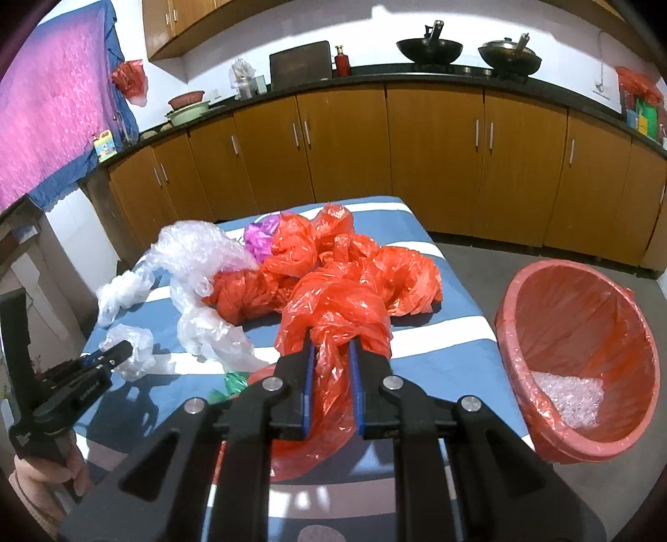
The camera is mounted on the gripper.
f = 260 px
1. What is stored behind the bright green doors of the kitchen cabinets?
The cabinet doors are brown rather than bright green, and they are closed, so their contents cannot be seen.
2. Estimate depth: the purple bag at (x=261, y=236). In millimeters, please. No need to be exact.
296
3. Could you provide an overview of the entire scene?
The scene is a kitchen with brown cabinets beneath a dark countertop that holds two dark pans, among other items. In the foreground, a black gripper extends toward crumpled red, white, and purple plastic bags on a striped cloth. A bin lined with a red bag stands on the floor to the right, with some clear plastic inside it.
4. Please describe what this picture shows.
A robotic gripper is positioned over a table covered with a blue and white striped cloth, on which a pile of colorful plastic bags rests in a kitchen setting.
